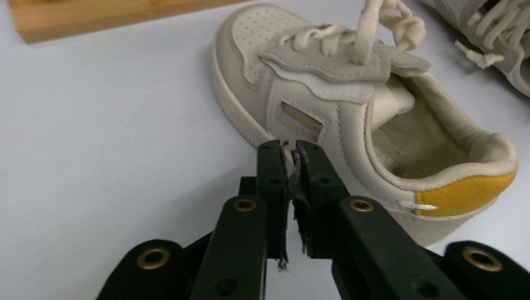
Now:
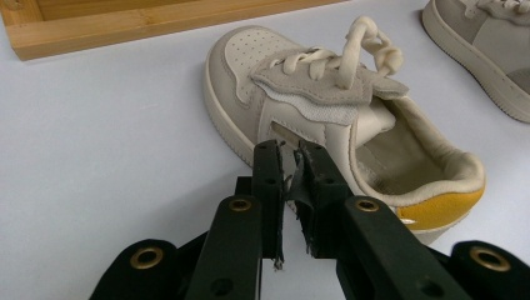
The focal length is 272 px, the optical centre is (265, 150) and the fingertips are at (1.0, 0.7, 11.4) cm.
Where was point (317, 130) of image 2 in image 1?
[330, 110]
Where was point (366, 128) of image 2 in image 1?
[383, 108]
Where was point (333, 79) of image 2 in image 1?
[347, 54]
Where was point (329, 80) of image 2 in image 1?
[343, 56]
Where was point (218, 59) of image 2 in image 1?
[225, 39]
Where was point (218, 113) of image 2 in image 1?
[225, 95]
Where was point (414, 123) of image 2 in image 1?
[435, 103]
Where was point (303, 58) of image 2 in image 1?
[314, 33]
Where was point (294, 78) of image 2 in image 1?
[305, 55]
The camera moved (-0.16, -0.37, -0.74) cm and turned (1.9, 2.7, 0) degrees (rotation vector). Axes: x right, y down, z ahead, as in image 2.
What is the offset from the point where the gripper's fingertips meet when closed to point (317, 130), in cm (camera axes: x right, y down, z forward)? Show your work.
Match in image 1: (330, 110)
Lens distortion: small
With the camera's turn undone = (330, 110) rotated by (-1.9, -2.7, 0) degrees = (316, 120)
Disparity in y = 120 - 130 = -10 px
Pixels from centre = 120 - 150 = -30 px
Depth = (focal length * move down - pixels from centre * move ahead) / disparity = (272 * (-0.37) - (-30) * (-0.74)) / (-10) = (-100.64 - 22.2) / (-10) = -122.84 / (-10) = 12.3 cm
Right of the camera = (x - centre x) * depth / focal length = (317 - 265) * 12.3 / 272 = 2.4 cm
Down from the camera = (y - centre y) * depth / focal length = (130 - 150) * 12.3 / 272 = -0.9 cm
From the fingertips = (right, down, depth) - fingertips = (2.4, -0.9, 12.3) - (1.0, 0.7, 11.4) = (1.4, -1.6, 0.9) cm
Would the fingertips close on that exact spot? maybe
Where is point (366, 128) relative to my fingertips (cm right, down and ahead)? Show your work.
Match in image 1: (383, 108)
Lens distortion: small
With the camera's turn undone = (383, 108) rotated by (-1.9, -2.7, 0) degrees = (368, 118)
Disparity in y = 118 - 128 = -10 px
Pixels from centre = 118 - 150 = -32 px
Depth = (focal length * move down - pixels from centre * move ahead) / disparity = (272 * (-0.37) - (-32) * (-0.74)) / (-10) = (-100.64 - 23.68) / (-10) = -124.32 / (-10) = 12.4 cm
Right of the camera = (x - centre x) * depth / focal length = (366 - 265) * 12.4 / 272 = 4.6 cm
Down from the camera = (y - centre y) * depth / focal length = (128 - 150) * 12.4 / 272 = -1.0 cm
From the fingertips = (right, down, depth) - fingertips = (4.6, -1.0, 12.4) - (1.0, 0.7, 11.4) = (3.6, -1.7, 1.0) cm
Would the fingertips close on that exact spot? no
